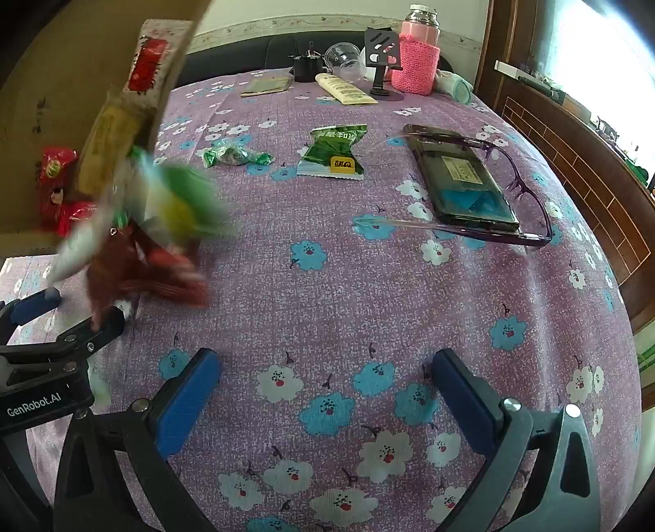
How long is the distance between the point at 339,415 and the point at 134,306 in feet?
0.452

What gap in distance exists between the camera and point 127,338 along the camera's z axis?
11.4 centimetres

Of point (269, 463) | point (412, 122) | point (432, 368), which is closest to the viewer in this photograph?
point (269, 463)

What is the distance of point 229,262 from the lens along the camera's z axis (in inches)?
5.70

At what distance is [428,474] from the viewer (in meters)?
0.080

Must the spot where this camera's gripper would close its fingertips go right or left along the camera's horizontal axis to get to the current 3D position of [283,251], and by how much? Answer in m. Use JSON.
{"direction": "left", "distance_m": 0.027}

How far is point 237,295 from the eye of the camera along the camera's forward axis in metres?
0.132

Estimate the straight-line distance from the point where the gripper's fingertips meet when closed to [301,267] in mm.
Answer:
46

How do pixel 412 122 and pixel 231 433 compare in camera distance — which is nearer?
pixel 231 433

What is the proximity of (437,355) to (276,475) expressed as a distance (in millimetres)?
90

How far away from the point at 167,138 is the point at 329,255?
0.311 metres

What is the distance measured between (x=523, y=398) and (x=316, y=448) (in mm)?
108

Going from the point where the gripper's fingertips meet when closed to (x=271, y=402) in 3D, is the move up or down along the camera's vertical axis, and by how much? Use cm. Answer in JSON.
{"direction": "down", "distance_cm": 2.0}

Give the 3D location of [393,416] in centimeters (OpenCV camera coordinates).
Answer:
(3.0, 6.2, 9.7)

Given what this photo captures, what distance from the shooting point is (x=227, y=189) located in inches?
7.28

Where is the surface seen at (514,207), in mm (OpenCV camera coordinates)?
(161, -59, 166)

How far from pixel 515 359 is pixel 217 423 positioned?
15.5 centimetres

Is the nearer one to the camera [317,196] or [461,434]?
[461,434]

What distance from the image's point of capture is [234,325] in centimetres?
12.2

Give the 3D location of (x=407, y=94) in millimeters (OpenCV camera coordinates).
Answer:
(141, -319, 340)

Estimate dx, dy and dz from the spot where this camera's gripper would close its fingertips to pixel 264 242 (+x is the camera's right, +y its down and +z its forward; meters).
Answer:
(-0.040, -0.058, 0.024)

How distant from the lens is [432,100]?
32.3 centimetres

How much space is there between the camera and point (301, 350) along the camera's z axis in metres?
0.116

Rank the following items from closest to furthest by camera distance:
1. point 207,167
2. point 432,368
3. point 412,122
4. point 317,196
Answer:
point 432,368, point 317,196, point 207,167, point 412,122

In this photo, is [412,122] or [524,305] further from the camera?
[412,122]

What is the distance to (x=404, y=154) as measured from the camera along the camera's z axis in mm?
213

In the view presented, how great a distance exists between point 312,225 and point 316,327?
6.9cm
